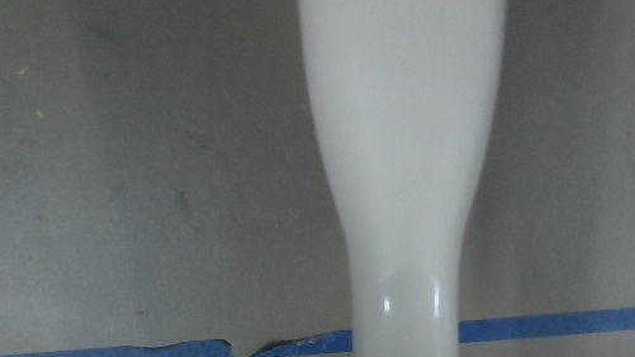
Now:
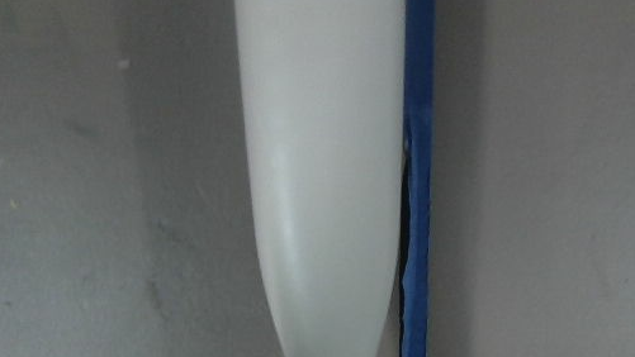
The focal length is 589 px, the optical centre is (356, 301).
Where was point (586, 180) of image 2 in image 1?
[622, 72]
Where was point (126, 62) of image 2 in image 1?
out of view
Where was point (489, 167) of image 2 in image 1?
[522, 60]
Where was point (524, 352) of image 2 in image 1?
[556, 258]
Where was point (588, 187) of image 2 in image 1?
[625, 80]
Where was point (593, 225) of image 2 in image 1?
[629, 121]
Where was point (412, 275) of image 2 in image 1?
hidden
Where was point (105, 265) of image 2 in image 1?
[134, 174]
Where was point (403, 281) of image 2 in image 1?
hidden
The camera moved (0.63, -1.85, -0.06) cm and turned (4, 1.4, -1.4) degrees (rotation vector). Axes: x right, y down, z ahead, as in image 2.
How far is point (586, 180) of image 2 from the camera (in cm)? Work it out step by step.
Same point in image 1: (622, 72)
Lens distortion: small
Corrected for the turn = (622, 72) rotated by (-4, -1.4, 1.4) degrees = (604, 126)
Parallax in y = 126 − 180 = -54 px
Pixels from centre = 126 − 301 = -175 px
Depth = (focal length × move down − pixels from centre × move ahead) / parallax = (589 × (-1.85) − (-175) × (-0.06)) / (-54) = (-1089.65 − 10.5) / (-54) = -1100.15 / (-54) = 20.4 cm
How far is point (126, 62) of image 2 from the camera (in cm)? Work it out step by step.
Same point in image 1: out of view, so can't triangulate
Depth by eye ≈ 18.1 cm
